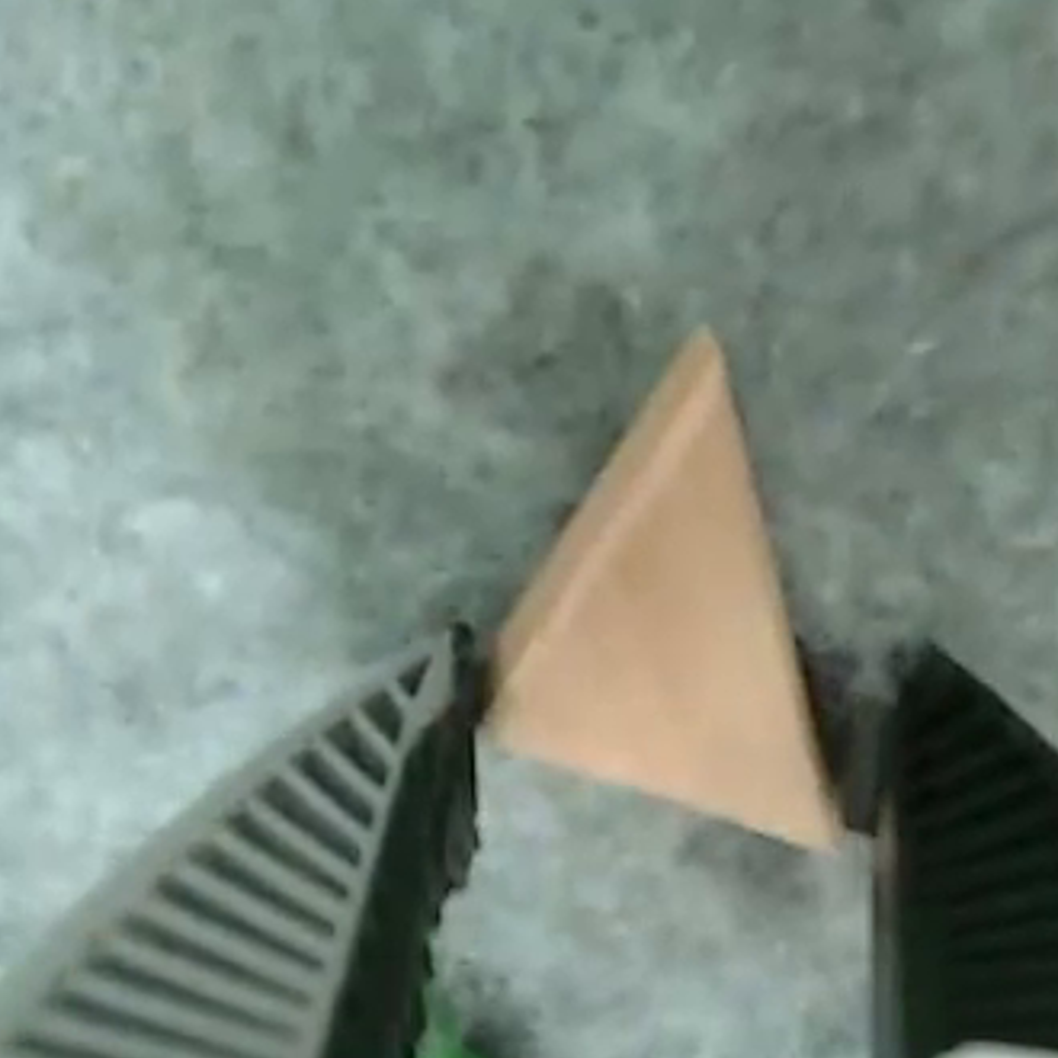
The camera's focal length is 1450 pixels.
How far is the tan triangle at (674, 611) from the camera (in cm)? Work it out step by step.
Physical span ≈ 2.2 cm
Edge pixels: (494, 656), (781, 585)
Span in pixels = sqrt((781 - 494)^2 + (656 - 585)^2) = 296 px
Distance = focal length * physical span / span in pixels = 1450 * 2.2 / 296 = 10.8 cm
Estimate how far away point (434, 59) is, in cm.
9.1
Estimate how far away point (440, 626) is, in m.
0.109
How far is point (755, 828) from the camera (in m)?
0.118
